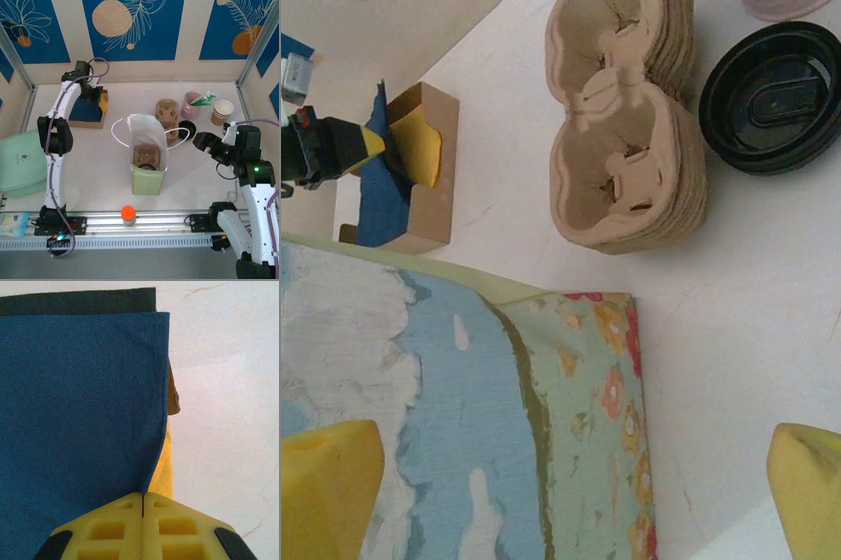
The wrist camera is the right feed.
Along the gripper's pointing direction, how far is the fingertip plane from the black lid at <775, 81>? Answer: Roughly 0.260 m ahead of the tips.
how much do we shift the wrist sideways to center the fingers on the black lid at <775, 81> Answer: From here, 0.133 m to the right.
